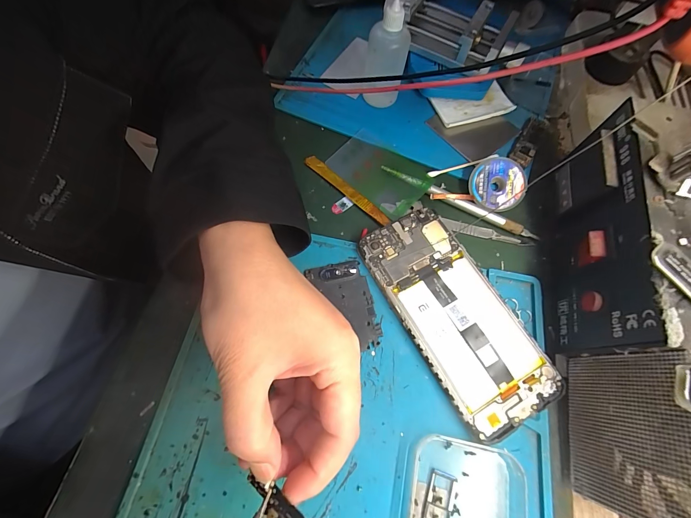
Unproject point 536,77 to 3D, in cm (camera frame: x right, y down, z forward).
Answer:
(19.8, -18.8, 31.7)

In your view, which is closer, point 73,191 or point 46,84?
point 46,84

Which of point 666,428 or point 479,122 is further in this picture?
point 479,122

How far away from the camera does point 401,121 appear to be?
0.30 m

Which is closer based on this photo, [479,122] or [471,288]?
[471,288]

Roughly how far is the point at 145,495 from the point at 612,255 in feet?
1.02

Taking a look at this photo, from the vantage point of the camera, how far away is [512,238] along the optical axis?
0.843 ft

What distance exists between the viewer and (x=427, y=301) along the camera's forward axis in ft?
0.73

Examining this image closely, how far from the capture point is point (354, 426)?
0.489ft

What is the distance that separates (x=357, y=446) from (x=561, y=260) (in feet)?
0.66

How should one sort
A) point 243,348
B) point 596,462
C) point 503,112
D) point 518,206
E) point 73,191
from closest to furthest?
point 243,348 < point 596,462 < point 73,191 < point 518,206 < point 503,112

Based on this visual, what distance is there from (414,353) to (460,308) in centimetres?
4.6

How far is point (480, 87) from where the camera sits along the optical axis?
28.9 cm

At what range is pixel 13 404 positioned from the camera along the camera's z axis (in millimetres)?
257

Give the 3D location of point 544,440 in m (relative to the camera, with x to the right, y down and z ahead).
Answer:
(0.128, 0.116, 0.197)

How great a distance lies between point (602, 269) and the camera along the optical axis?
0.626 feet

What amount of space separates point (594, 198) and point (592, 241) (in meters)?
0.03

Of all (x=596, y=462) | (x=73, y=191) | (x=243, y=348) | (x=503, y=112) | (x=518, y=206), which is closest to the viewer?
(x=243, y=348)

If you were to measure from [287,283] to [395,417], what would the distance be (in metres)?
0.12

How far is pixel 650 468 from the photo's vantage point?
0.15 m

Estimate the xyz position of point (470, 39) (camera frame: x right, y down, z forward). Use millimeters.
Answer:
(107, -189, 264)

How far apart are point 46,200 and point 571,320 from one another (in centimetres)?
36.6

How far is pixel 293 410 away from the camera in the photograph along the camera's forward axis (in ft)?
0.61
